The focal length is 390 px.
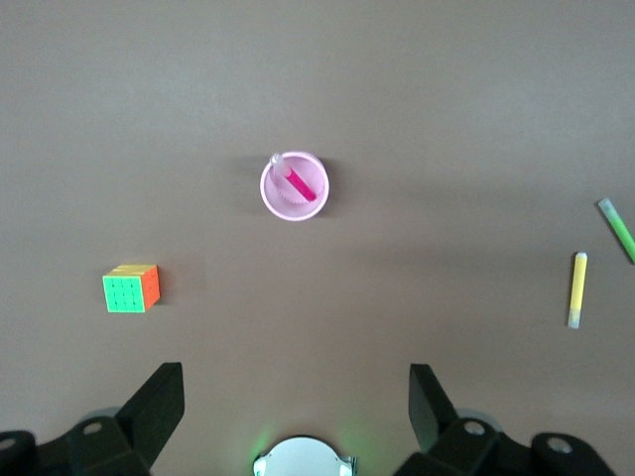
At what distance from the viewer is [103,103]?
1.864ft

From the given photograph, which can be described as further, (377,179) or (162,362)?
(162,362)

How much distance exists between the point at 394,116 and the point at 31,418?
849 millimetres

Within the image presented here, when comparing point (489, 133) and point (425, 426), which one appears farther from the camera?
point (489, 133)

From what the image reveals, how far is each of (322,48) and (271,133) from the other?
0.14m

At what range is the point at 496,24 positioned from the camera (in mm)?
532

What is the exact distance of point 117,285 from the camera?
58.1cm

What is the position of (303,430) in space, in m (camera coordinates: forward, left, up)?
(0.718, 0.032, -0.354)

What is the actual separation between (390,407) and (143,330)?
1.516ft

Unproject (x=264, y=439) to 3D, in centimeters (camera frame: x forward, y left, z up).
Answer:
(72.5, 10.6, -37.5)

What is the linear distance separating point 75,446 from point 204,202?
20.96 inches

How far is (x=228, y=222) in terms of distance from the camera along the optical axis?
0.61m

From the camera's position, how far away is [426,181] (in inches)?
23.31

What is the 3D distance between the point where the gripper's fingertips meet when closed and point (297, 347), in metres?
0.52

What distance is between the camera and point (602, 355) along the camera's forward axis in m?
0.67

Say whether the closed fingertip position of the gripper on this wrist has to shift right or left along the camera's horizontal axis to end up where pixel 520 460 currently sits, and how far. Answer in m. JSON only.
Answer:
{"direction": "right", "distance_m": 0.062}

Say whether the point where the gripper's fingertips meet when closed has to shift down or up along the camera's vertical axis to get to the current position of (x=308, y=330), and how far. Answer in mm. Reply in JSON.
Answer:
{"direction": "down", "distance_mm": 90}

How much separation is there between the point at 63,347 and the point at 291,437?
44.2 cm

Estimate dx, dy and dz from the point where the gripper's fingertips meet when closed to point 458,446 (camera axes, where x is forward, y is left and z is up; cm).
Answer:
(-6.7, -4.6, 1.0)

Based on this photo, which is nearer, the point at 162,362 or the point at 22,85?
the point at 22,85

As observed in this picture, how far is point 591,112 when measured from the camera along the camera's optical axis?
22.08 inches

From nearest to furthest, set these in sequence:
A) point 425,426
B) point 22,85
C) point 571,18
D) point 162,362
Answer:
point 425,426 → point 571,18 → point 22,85 → point 162,362

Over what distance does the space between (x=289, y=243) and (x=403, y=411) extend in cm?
37.7

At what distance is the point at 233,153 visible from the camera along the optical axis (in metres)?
0.58

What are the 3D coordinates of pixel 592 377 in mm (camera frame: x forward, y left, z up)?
(678, -485, -241)

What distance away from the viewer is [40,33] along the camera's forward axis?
0.54 metres

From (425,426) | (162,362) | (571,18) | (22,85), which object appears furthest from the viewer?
(162,362)
